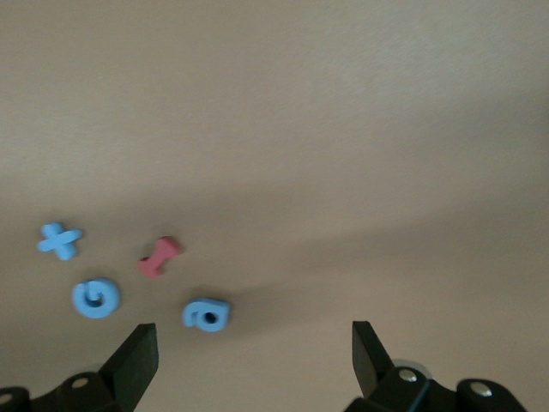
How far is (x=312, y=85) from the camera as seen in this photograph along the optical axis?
231 mm

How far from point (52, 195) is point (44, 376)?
0.520 feet

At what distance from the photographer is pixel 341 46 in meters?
0.23

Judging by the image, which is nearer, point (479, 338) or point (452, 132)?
point (452, 132)

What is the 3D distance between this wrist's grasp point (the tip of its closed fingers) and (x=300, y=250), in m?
0.10

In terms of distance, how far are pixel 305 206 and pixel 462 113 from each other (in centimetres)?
12.9

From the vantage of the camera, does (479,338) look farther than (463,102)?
Yes

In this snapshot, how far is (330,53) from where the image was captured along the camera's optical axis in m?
0.23

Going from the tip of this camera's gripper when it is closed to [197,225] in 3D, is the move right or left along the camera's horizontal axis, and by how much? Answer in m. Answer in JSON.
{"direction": "left", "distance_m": 0.049}

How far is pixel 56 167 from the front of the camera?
9.63 inches

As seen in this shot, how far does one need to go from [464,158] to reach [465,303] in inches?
4.51

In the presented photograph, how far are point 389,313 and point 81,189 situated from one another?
0.844 ft

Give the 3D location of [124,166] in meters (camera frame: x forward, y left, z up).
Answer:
(0.244, 0.112, 0.030)

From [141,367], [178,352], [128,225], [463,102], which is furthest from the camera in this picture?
[178,352]

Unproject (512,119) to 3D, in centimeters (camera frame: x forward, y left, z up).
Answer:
(23.4, -16.8, 6.2)

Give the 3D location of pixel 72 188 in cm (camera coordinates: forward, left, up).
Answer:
(24.7, 15.3, 1.4)

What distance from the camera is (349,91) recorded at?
23.1cm

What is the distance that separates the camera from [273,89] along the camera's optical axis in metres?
0.23

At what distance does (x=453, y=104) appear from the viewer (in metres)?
0.23

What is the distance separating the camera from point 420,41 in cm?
22.5

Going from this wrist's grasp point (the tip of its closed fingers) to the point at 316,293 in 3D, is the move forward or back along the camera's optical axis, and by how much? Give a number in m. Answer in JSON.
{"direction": "forward", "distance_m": 0.097}

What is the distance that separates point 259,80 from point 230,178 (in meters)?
0.07

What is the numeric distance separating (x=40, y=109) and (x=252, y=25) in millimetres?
163

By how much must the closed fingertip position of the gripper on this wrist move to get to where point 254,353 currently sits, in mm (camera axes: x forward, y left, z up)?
(108, 7, -60)

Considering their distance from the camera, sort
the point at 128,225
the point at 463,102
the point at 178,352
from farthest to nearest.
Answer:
the point at 178,352, the point at 128,225, the point at 463,102

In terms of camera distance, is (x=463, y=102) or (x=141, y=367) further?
(x=463, y=102)

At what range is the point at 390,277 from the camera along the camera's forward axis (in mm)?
257
